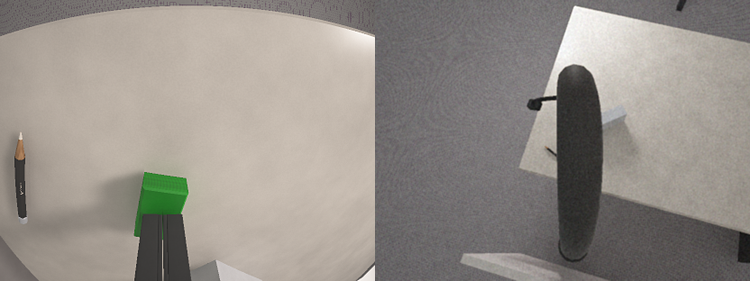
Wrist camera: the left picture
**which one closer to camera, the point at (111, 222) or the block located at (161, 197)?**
the block located at (161, 197)

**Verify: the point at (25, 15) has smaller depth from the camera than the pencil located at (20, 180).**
nope

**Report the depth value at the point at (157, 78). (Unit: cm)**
The point at (157, 78) sits about 9.6 cm away.

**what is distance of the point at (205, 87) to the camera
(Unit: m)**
Its depth is about 0.101 m.

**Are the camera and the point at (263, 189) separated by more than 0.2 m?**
nope

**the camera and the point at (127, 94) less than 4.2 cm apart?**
nope

